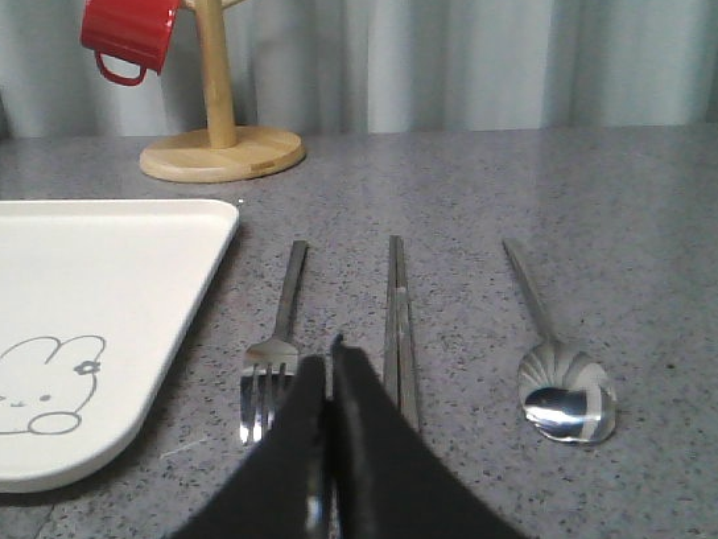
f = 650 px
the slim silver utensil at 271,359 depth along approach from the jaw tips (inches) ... 5.4
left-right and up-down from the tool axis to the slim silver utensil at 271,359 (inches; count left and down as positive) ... [+1.0, +3.1]
